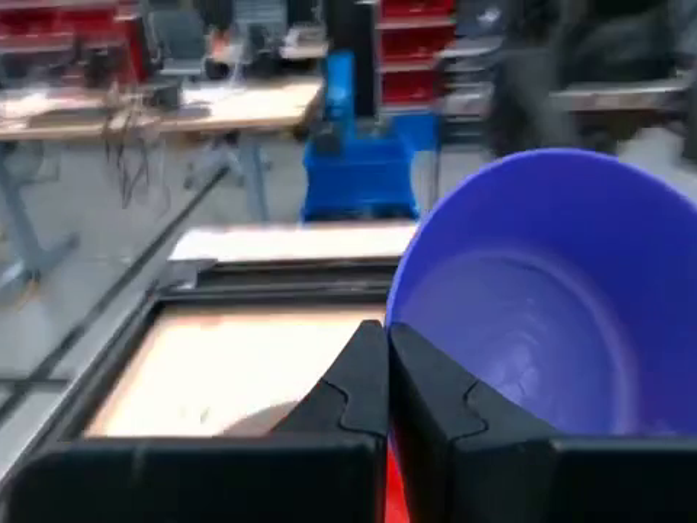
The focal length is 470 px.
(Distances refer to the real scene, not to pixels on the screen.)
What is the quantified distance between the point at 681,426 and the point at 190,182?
3.50 m

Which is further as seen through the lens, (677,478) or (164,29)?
(164,29)

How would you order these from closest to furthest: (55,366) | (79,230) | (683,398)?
(683,398), (55,366), (79,230)

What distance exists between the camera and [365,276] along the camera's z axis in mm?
486

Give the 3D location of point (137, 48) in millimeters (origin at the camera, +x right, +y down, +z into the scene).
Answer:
(-1416, -1425, 3124)

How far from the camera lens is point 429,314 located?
0.452ft

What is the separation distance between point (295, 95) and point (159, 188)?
5.577ft

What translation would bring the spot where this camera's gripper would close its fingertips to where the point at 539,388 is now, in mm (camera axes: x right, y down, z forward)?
(49, 19, 34)

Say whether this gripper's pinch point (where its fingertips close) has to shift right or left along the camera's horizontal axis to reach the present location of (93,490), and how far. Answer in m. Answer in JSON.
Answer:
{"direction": "left", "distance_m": 0.028}

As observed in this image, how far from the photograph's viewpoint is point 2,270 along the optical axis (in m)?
2.35

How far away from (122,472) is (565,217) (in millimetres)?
141

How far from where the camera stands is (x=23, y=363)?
172.1 centimetres

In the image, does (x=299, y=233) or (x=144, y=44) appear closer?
(x=299, y=233)

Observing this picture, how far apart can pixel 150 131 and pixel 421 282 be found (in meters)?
1.77

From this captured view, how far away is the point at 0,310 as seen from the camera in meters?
2.04

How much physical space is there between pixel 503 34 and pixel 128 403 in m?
0.36

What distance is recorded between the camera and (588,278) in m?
0.15

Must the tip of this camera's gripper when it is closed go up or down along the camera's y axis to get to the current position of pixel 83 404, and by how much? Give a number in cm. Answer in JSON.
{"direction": "down", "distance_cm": 8.6}

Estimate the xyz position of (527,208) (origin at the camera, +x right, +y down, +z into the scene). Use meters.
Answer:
(0.054, -0.016, 0.141)

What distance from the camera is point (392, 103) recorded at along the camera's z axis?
13.193 ft

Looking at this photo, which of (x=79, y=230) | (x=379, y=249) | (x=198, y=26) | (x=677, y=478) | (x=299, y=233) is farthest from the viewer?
(x=198, y=26)

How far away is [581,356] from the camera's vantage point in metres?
0.15

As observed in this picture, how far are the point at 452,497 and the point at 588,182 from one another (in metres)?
0.11

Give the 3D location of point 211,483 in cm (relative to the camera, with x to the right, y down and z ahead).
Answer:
(-1.0, 1.6, 3.4)

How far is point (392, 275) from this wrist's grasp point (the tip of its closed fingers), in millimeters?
379

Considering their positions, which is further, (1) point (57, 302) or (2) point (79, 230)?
(2) point (79, 230)

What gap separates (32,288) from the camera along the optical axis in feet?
7.18
